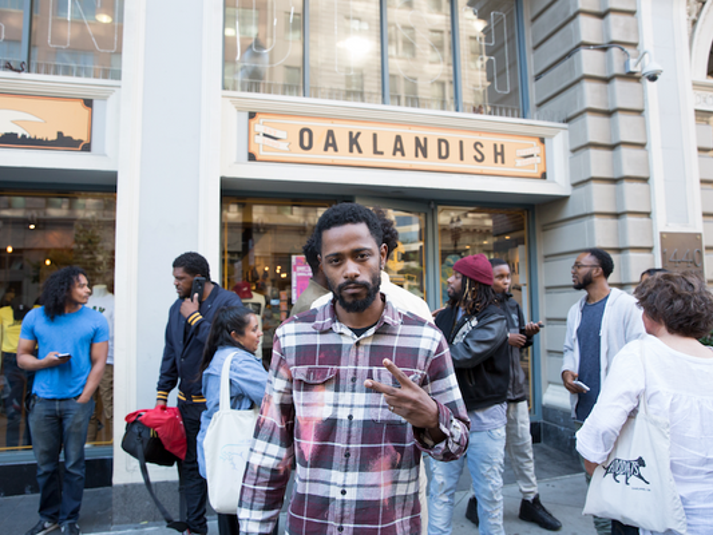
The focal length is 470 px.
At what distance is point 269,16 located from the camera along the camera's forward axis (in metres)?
5.75

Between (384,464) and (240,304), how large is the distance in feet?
7.15

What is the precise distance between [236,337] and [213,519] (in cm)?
223

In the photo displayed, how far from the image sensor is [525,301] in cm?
662

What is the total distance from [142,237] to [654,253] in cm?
594

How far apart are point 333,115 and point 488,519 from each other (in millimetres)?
4241

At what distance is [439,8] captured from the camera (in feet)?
21.1

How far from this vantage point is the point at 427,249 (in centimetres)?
622

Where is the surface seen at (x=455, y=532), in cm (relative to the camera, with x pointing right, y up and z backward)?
(82, -222, -391)

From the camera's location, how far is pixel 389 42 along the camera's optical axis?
616cm

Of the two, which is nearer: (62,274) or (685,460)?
(685,460)

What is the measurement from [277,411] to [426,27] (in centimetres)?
617

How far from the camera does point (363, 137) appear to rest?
5459mm

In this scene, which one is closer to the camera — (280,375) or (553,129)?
(280,375)

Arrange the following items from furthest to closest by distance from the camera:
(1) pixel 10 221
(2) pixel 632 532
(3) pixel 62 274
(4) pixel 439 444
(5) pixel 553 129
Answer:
(5) pixel 553 129, (1) pixel 10 221, (3) pixel 62 274, (2) pixel 632 532, (4) pixel 439 444

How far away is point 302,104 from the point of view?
5229mm

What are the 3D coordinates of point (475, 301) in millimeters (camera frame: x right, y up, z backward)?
(841, -242, -3319)

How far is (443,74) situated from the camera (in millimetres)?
6317

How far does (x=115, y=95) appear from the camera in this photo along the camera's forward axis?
4.71 meters

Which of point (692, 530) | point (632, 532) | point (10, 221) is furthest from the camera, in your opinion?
point (10, 221)

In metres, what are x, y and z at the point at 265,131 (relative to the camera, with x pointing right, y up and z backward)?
(-1.00, 1.49, -5.11)

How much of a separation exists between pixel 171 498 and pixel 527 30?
7.42 meters
